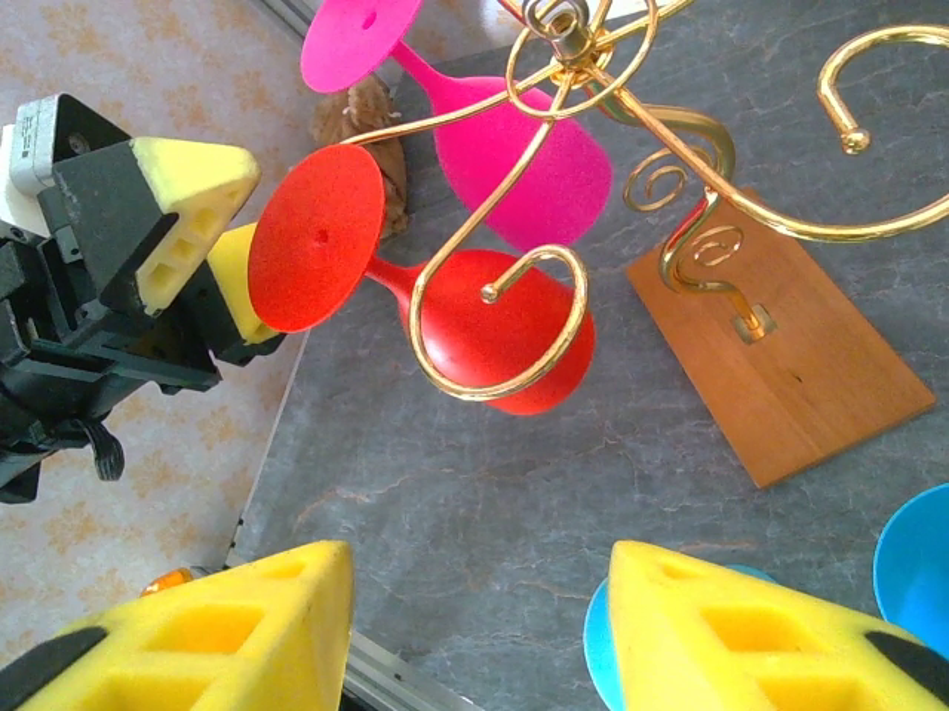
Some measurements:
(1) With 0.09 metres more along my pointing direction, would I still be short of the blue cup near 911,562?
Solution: yes
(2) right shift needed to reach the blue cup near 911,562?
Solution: yes
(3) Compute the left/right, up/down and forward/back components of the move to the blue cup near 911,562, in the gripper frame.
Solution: right: 0.190 metres / down: 0.123 metres / forward: 0.119 metres
